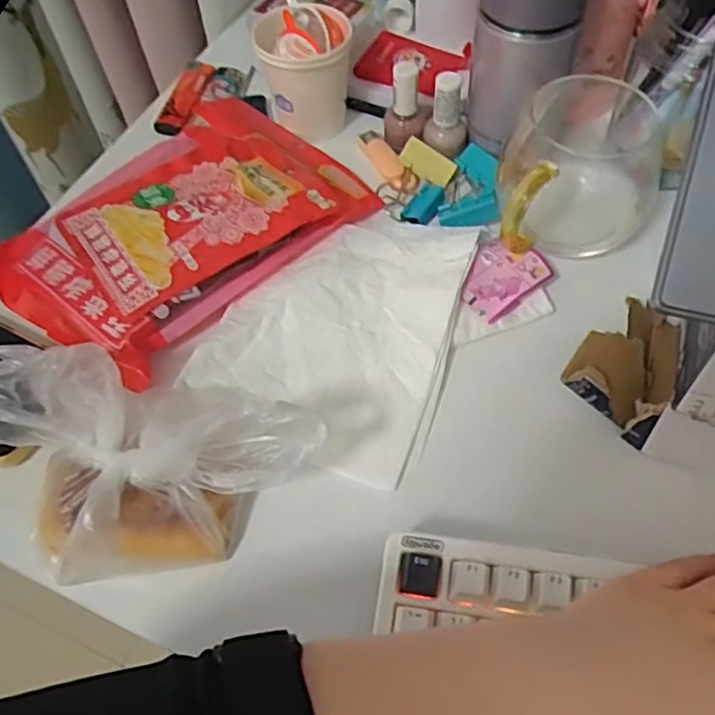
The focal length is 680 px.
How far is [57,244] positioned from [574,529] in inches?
15.11

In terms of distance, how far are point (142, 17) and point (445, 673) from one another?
689 millimetres

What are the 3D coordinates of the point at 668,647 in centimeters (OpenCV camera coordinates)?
(11.3, 10.5, 24.2)

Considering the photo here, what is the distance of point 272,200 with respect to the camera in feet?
1.500

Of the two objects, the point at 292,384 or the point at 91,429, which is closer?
the point at 91,429

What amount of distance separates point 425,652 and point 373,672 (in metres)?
0.018

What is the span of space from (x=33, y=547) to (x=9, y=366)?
10.0cm

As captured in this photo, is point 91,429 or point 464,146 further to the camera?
point 464,146

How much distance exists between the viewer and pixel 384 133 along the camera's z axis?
521mm

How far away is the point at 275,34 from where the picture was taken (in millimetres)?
491

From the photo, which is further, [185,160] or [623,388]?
[185,160]

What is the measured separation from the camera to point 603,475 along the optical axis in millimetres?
399

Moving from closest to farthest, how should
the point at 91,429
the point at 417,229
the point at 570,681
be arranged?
the point at 570,681 → the point at 91,429 → the point at 417,229

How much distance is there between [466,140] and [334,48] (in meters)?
0.116

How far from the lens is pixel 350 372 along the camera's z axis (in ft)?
1.372

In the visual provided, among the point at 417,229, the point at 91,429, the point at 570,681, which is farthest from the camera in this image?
the point at 417,229

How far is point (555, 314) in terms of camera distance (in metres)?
0.441

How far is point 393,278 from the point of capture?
17.81 inches

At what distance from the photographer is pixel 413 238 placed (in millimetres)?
464

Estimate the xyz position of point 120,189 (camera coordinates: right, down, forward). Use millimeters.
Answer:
(-165, -117, 480)

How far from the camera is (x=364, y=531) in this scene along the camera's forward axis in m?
0.375

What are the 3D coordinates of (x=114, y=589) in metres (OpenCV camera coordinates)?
(-0.127, 0.122, 0.359)

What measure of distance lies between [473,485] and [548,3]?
0.294m
